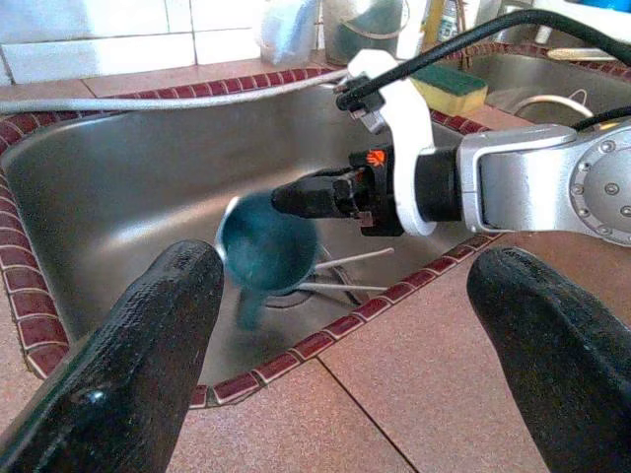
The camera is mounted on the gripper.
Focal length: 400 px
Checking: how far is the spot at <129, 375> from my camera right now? Around 6.0 cm
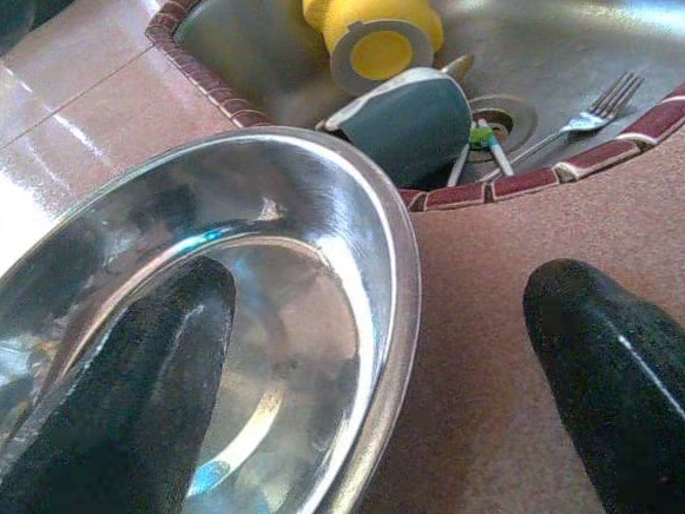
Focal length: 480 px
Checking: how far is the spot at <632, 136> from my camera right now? Around 12.8 cm
